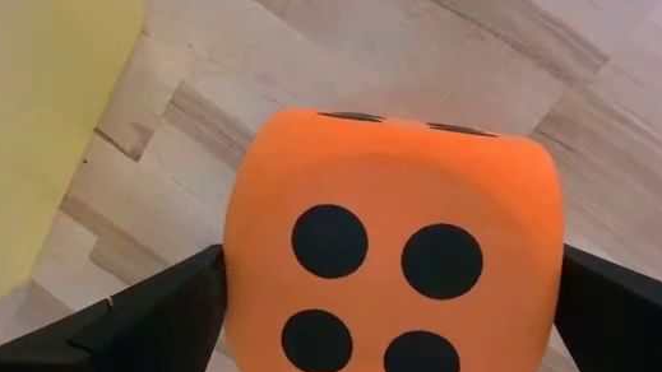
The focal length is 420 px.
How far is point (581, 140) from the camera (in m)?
0.158
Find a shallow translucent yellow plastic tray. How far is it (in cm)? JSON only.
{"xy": [45, 22], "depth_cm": 12.2}
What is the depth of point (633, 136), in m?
0.155
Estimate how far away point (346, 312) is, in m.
0.094
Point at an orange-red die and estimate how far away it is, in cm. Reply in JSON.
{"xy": [393, 241], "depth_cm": 9.0}
